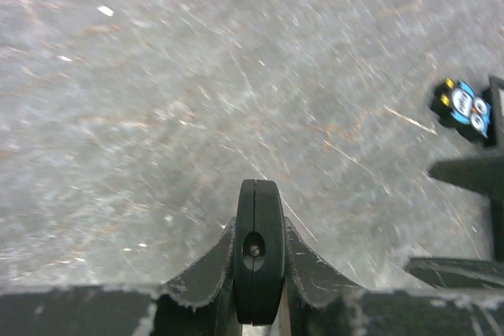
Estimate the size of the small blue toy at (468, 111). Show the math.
Real size ≈ 7.2 cm
Edge pixels: (434, 92), (490, 124)
Apparent size = √((490 - 434)² + (124 - 92)²) = 64 px
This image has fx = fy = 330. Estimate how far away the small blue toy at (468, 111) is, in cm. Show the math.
Distance = focal length · real size / apparent size = 330 · 7.2 / 64 = 37.1 cm
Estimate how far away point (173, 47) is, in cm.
28.0
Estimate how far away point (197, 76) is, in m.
0.281
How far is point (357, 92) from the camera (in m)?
0.336
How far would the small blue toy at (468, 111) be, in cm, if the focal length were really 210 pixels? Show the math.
Distance = focal length · real size / apparent size = 210 · 7.2 / 64 = 23.6 cm
